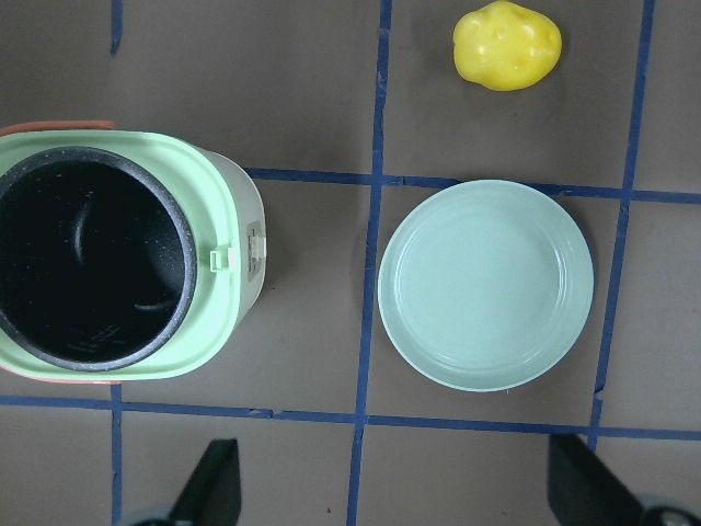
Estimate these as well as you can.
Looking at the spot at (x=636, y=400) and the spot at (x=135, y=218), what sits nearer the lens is the spot at (x=135, y=218).
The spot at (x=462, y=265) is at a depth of 0.482 m.
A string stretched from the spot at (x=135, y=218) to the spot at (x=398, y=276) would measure 0.236 m.
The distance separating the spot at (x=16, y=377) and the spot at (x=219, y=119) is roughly 0.331 m.
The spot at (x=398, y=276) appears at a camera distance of 0.477 m.
